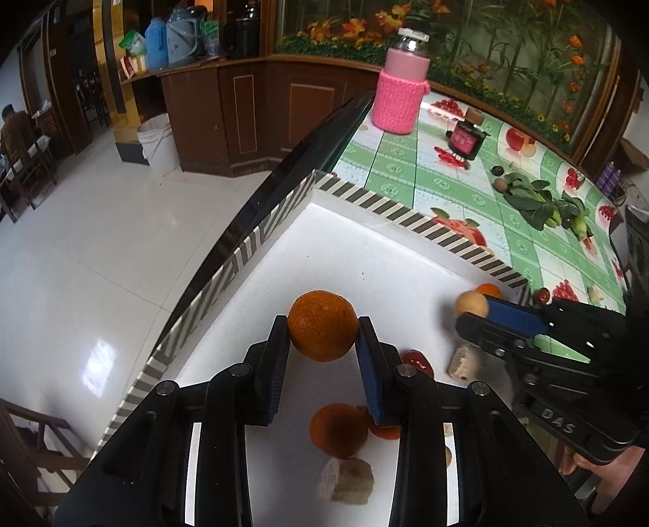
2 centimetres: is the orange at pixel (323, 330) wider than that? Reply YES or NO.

YES

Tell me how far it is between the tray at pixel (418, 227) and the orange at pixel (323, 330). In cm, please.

13.8 centimetres

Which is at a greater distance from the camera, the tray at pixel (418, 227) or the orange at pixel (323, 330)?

the tray

